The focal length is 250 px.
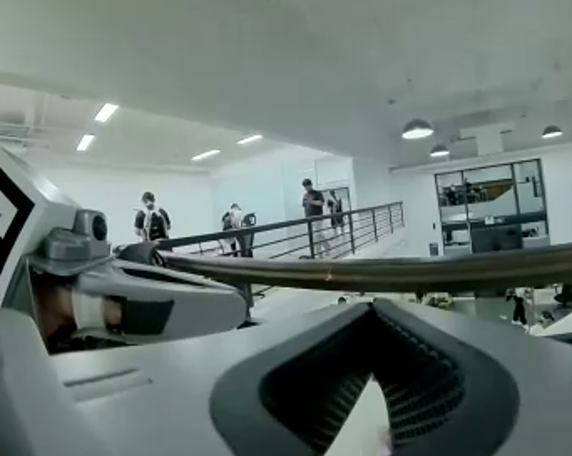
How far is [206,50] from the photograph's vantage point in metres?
2.446

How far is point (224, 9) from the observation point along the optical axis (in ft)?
7.481

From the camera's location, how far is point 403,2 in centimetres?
205.1

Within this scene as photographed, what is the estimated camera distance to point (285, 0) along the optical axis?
2237mm

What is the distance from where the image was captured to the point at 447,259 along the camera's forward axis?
0.494 m

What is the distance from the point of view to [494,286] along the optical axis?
0.421 m

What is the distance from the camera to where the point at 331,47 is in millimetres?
3015

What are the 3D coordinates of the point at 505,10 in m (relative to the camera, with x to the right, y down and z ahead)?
(2.688, -2.872, 1.670)

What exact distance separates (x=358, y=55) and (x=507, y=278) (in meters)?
3.907

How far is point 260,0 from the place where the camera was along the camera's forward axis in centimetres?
224.4

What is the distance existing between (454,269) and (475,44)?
14.029ft

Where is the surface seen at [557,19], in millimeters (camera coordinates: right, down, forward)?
(3582, -2905, 1355)

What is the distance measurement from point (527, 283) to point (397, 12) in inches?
136.22

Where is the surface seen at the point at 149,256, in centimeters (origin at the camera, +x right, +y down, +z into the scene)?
(-61.5, 13.8, 117.5)

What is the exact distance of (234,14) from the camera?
236.2 cm

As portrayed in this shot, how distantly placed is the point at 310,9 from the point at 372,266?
10.374 ft

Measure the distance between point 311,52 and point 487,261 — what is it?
148.29 inches

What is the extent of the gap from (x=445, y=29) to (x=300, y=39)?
6.932ft
